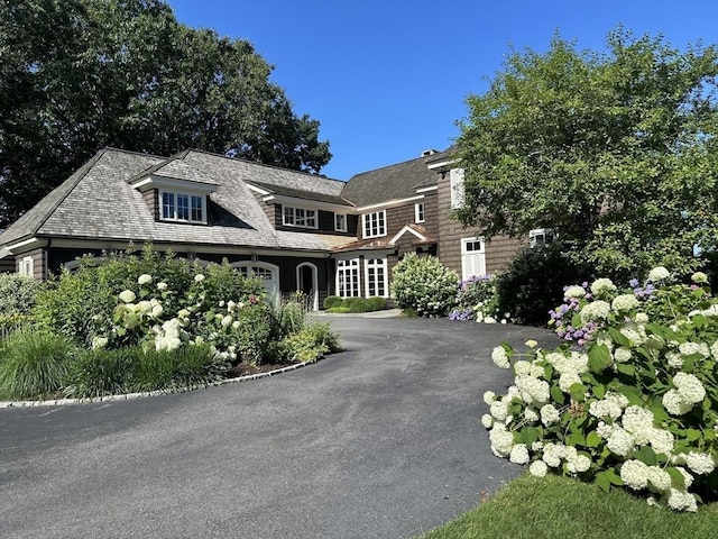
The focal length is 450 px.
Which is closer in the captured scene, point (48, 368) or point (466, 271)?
point (48, 368)

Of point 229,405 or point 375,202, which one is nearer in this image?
point 229,405

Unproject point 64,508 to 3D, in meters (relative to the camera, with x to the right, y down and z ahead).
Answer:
(-2.26, 1.83, 3.48)

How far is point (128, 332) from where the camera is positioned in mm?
7914

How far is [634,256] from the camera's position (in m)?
9.23

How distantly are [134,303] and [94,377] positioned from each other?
1797mm

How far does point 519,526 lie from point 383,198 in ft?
78.1

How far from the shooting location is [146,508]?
3.44m

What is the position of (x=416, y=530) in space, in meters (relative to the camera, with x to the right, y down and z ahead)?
(0.40, 1.79, 3.11)

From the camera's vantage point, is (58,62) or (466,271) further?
(58,62)

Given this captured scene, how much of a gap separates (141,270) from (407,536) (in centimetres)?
739

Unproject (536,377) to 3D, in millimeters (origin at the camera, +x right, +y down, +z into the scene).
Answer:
(1590, 968, 4055)

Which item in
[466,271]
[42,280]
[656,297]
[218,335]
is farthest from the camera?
[466,271]

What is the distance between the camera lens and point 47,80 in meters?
26.9

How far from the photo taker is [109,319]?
7910 mm

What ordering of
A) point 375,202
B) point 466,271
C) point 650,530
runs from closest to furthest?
point 650,530
point 466,271
point 375,202

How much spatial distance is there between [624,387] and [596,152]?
7.63m

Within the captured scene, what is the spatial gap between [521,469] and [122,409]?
511 cm

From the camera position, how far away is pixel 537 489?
359 centimetres

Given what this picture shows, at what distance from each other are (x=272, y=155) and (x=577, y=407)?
36.5m

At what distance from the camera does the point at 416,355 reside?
9453 mm

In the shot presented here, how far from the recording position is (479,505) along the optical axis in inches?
134

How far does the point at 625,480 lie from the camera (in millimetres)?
3330
